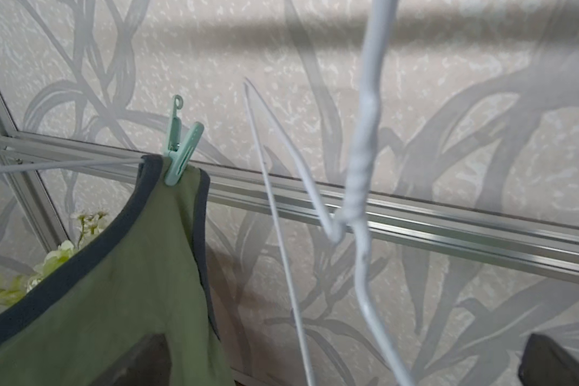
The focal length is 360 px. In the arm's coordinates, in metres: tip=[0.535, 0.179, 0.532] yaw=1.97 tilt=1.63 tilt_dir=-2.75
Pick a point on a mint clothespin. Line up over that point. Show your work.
Mint clothespin: pixel (179, 150)
Going straight down, the gripper lands at: (345, 349)
Error right in the picture ~ -0.154 m
Error up in the picture ~ 0.230 m
Picture right, in the arm's axes = (cos(yaw), sin(yaw)) = (cos(1.97), sin(1.97)) = (-0.389, 0.921)
Picture up, in the arm's axes = (-sin(yaw), cos(yaw)) = (-0.921, -0.389)
Move = error right * picture right + error up * picture up = -0.154 * (-0.389, 0.921) + 0.230 * (-0.921, -0.389) = (-0.152, -0.231) m
Goal = tip + move = (0.535, 0.179) + (-0.152, -0.231) = (0.383, -0.052) m
Distance to move = sqrt((-0.152)**2 + (-0.231)**2) = 0.277 m
Lined up before moving (within 0.02 m)? 0.277 >= 0.02, so no
